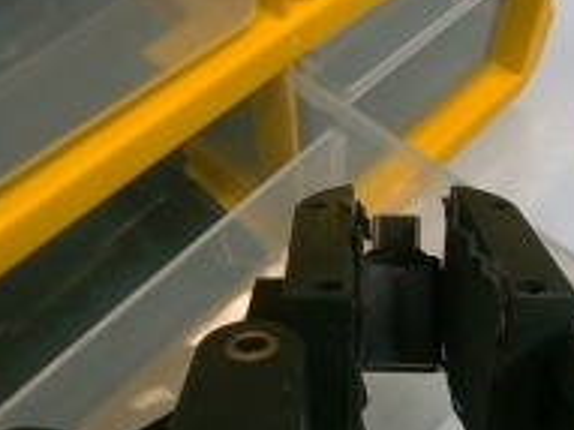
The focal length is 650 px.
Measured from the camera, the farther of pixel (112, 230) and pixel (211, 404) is pixel (112, 230).
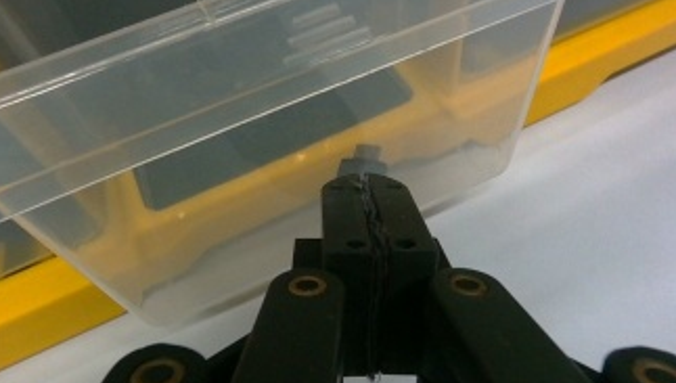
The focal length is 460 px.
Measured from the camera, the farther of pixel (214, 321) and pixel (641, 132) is pixel (641, 132).
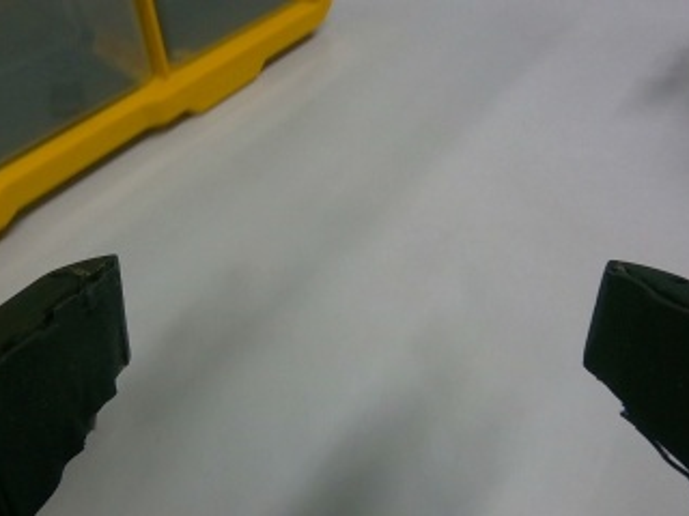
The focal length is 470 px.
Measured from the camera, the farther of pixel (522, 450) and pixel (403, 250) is pixel (403, 250).
